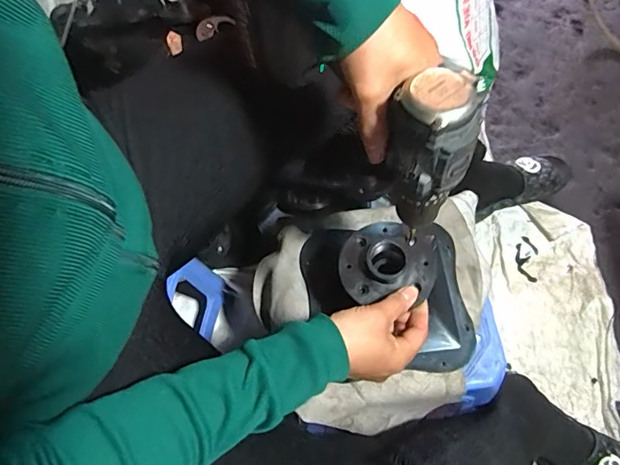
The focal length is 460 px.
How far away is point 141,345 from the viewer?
42.4 cm

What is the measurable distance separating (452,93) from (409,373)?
0.314 m

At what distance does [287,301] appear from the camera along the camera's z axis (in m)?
0.549

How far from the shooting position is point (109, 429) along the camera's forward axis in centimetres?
31.8

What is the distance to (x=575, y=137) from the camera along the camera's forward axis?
90.1 centimetres

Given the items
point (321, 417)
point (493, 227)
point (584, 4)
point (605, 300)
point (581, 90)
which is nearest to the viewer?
point (321, 417)

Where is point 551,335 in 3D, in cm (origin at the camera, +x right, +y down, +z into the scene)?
(39.4, 16.7, 73.4)

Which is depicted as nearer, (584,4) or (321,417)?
(321,417)

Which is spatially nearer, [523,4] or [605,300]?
[605,300]

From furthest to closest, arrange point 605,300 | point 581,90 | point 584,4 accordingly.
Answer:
point 584,4, point 581,90, point 605,300

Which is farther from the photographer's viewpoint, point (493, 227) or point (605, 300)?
point (493, 227)

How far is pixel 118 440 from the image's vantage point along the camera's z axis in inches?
12.30

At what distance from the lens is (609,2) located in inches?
42.26

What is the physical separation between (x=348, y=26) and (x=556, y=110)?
820 mm

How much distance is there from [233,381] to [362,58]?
0.253 metres

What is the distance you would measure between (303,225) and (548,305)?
0.454 meters

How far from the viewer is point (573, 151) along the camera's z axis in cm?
87.4

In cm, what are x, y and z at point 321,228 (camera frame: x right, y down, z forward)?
(1.5, -0.5, 58.5)

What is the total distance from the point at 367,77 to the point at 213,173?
0.799 ft

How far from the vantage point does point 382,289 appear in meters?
0.450

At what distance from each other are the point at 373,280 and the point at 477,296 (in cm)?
14.9

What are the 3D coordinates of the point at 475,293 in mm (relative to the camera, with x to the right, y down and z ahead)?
(192, 70, 526)

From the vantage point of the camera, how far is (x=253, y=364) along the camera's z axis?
1.164ft
